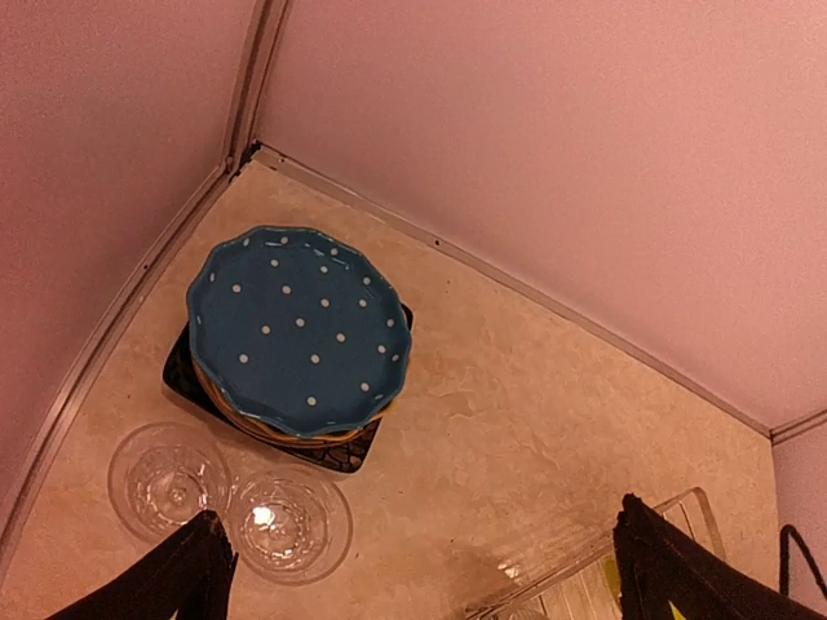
Along the gripper's pointing direction, would the blue-dotted plate at pixel [300, 335] lie beyond a 20 inches advance?
A) Yes B) No
B)
Side of the blue-dotted plate at pixel [300, 335] with respect to the end effector: left or right?
A) left B) right
A)
